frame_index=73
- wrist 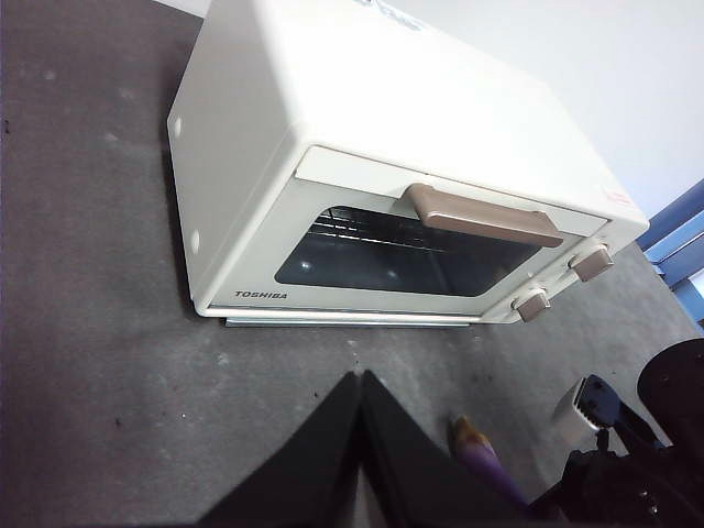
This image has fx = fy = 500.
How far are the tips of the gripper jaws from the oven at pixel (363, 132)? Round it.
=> 18 cm.
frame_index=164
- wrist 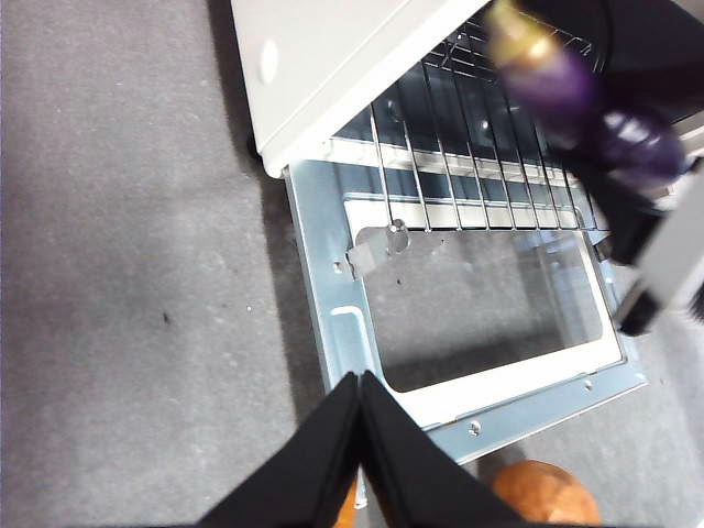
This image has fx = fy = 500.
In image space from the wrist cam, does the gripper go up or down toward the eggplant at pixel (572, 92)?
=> Up.
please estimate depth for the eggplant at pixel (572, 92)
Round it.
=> 26 cm.
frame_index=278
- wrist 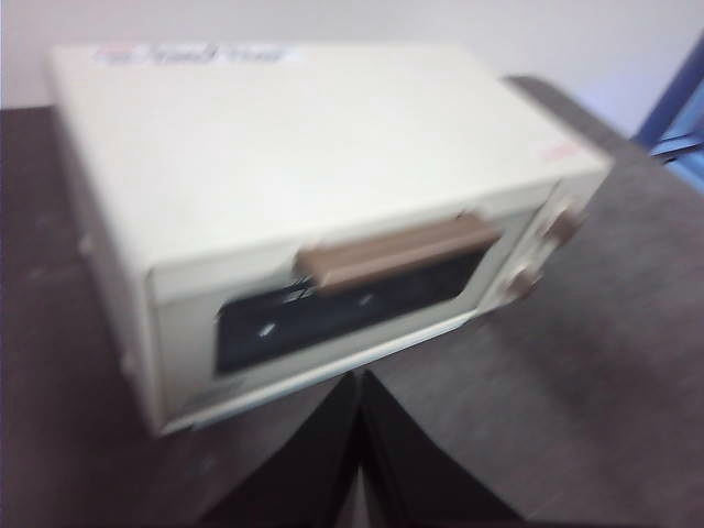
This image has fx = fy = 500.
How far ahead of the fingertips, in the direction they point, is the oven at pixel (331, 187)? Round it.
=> 18 cm.
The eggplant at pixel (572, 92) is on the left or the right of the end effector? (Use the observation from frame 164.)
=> Right.
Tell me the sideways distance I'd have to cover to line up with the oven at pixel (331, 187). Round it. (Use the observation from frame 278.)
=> 2 cm to the left.
